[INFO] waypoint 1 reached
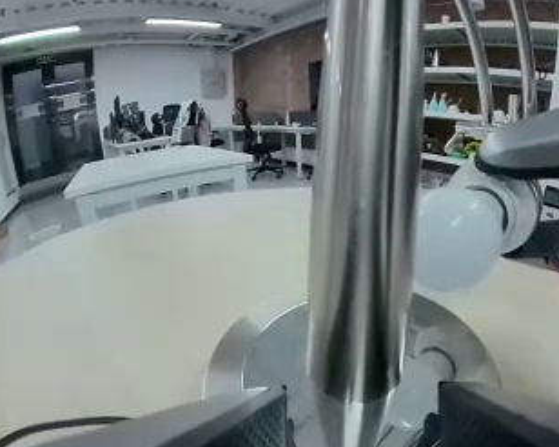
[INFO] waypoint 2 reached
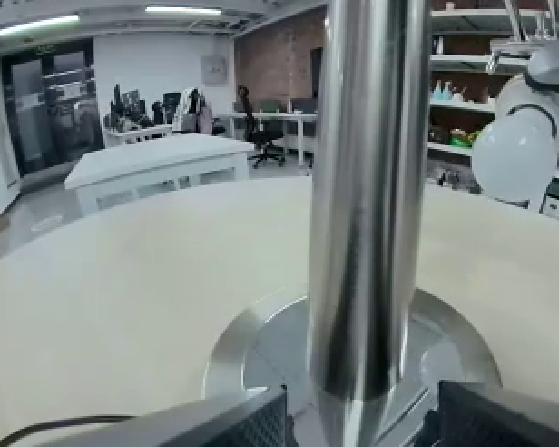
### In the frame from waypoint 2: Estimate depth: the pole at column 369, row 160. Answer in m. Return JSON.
{"answer_m": 0.07}

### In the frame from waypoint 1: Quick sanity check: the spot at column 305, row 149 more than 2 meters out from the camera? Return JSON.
{"answer": true}

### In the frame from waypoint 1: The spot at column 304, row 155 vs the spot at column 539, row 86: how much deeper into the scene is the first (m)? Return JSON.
{"answer_m": 3.31}

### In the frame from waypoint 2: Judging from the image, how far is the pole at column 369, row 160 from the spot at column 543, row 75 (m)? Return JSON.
{"answer_m": 0.13}

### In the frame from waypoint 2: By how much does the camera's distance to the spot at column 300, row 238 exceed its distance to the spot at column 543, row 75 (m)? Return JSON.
{"answer_m": 0.23}

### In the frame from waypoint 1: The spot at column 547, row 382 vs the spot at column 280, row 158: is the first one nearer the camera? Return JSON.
{"answer": true}

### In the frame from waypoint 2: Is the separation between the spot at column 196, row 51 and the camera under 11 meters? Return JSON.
{"answer": true}

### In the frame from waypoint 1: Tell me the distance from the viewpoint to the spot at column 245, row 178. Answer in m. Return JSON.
{"answer_m": 1.00}

